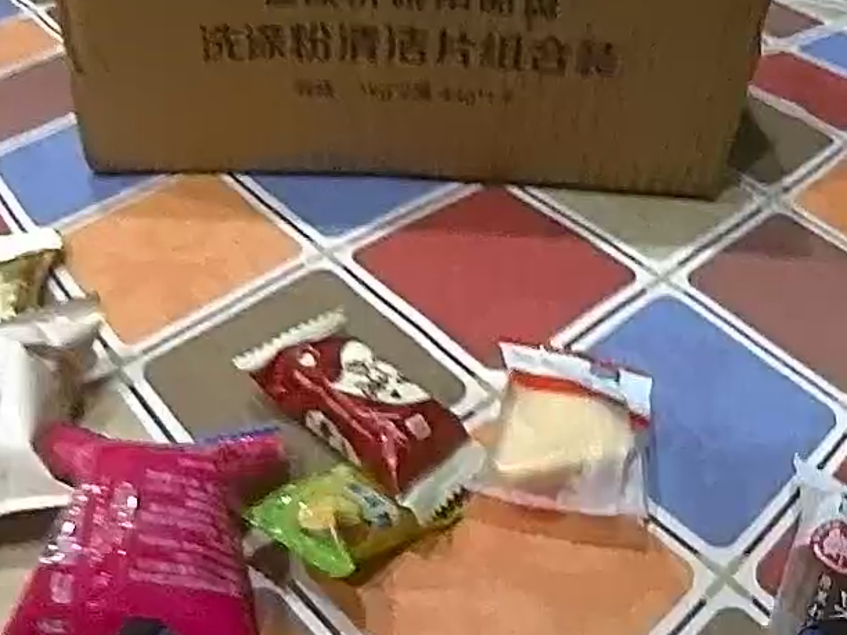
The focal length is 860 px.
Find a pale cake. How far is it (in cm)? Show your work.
Pixel: (565, 448)
Edges: (489, 422), (647, 440)
Apparent size = sqrt((647 - 489)**2 + (440 - 422)**2) = 159 px
Real size ~ 3.9 cm
Depth = focal length * real size / apparent size = 860 * 3.9 / 159 = 21.1 cm
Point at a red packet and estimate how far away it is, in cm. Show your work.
Pixel: (371, 414)
Edges: (330, 446), (398, 370)
Apparent size = sqrt((398 - 330)**2 + (446 - 370)**2) = 102 px
Real size ~ 2.4 cm
Depth = focal length * real size / apparent size = 860 * 2.4 / 102 = 20.2 cm
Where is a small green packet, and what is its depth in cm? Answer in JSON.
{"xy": [330, 518], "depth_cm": 17.6}
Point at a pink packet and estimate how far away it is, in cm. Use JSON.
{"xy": [143, 552], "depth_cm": 15.6}
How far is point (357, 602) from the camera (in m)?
0.183
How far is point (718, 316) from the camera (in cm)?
25.9
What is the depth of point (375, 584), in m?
0.186
